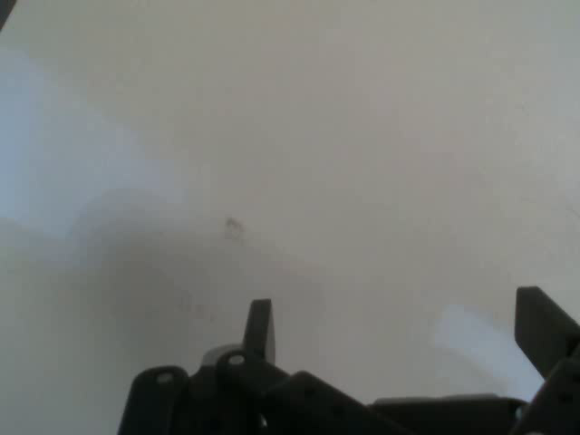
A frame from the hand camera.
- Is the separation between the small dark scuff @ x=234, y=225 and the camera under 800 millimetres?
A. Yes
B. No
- A. Yes
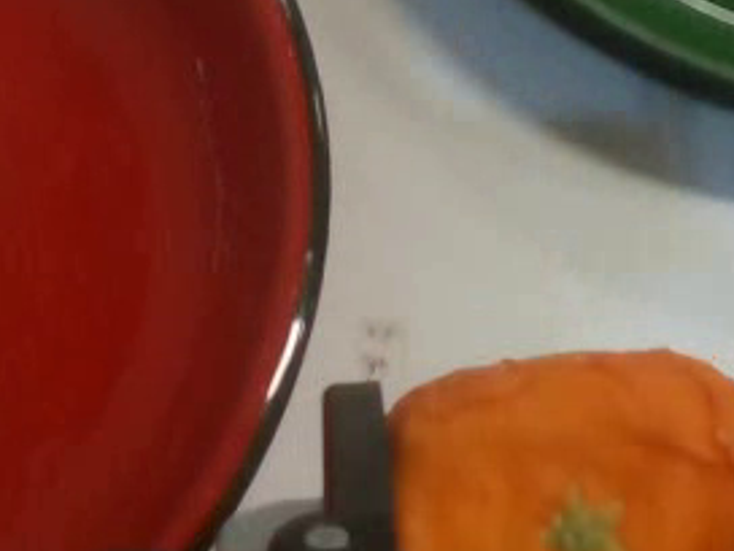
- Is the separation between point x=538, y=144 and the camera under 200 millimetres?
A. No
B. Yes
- A. No
